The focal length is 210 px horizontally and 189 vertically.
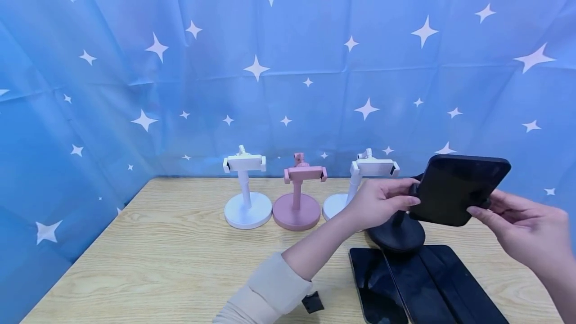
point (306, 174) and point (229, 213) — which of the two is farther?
point (229, 213)

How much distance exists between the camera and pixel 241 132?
0.616 meters

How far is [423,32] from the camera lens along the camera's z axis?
457 millimetres

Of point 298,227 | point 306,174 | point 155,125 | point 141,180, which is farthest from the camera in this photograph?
point 141,180

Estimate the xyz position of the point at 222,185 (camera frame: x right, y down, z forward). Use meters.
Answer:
(-0.183, 0.082, 0.660)

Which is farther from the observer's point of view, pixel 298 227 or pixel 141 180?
pixel 141 180

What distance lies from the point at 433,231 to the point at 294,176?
376 mm

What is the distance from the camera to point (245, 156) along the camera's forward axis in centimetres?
39.3

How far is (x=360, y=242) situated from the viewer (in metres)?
0.475

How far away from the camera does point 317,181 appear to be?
27.01 inches

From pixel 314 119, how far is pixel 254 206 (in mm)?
305

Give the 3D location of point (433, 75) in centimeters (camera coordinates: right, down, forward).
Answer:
(36.6, -23.0, 51.1)

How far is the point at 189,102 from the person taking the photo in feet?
1.785

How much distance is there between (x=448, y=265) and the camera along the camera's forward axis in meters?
0.422

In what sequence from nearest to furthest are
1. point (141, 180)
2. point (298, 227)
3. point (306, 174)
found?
point (306, 174) → point (298, 227) → point (141, 180)

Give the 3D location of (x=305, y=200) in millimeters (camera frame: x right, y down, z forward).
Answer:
(63, 115, 572)

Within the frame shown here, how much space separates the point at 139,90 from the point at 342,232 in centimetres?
57.4

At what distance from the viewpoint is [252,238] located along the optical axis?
0.500 meters

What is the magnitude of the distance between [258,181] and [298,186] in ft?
0.680

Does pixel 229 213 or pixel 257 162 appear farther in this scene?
pixel 229 213

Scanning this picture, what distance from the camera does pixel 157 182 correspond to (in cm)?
68.8

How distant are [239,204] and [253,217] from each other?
0.055 meters

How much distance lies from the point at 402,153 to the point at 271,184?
41.0 centimetres
